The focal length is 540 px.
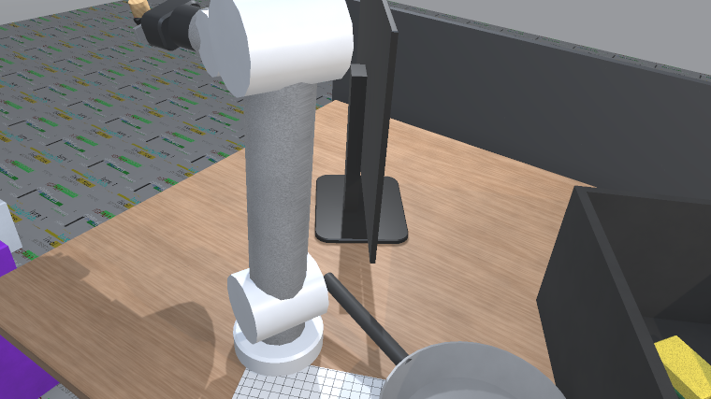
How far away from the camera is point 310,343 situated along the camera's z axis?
0.726m

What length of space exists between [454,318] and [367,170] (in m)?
0.265

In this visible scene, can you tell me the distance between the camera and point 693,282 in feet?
2.615

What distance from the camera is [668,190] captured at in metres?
1.090

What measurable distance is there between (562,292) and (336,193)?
485 millimetres

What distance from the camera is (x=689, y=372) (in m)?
0.720

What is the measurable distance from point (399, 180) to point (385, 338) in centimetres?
48.9

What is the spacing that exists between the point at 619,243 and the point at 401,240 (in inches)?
14.02

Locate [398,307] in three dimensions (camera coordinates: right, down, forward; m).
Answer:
(0.066, 0.168, 0.839)

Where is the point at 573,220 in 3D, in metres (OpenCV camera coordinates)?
(0.297, 0.029, 0.734)

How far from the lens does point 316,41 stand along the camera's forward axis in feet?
1.564

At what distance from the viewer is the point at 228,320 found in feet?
2.621

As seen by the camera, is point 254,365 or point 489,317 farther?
point 489,317

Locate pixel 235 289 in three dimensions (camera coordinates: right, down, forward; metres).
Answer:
(-0.152, 0.114, 0.693)

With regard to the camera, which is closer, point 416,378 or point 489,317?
point 416,378

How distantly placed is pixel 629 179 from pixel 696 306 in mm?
371

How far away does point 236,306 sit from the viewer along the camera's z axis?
71.3cm

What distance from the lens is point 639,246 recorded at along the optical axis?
0.772 metres

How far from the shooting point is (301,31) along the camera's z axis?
1.529 ft

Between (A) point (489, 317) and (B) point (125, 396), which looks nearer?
(B) point (125, 396)

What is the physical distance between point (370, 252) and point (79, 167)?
7.289 ft
